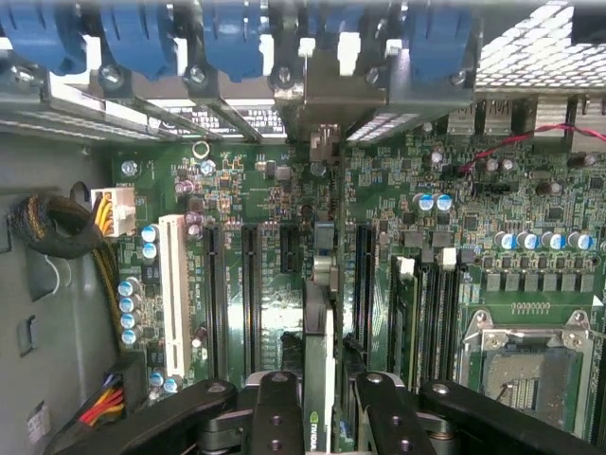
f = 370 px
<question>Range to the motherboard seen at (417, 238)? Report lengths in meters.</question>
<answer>0.20</answer>
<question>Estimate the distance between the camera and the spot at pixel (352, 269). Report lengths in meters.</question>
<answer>0.20</answer>
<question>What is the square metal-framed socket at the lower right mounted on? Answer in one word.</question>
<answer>Motherboard</answer>
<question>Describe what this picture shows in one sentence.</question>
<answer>A black gripper reaches into an open computer case with a green motherboard, expansion slots, wiring and blue parts along the top.</answer>
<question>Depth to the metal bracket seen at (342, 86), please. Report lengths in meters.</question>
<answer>0.09</answer>
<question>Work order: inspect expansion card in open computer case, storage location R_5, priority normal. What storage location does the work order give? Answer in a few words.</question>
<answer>R_5</answer>
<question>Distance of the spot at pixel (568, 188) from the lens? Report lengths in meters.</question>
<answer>0.20</answer>
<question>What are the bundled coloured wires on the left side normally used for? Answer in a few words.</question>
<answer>Carrying electrical power</answer>
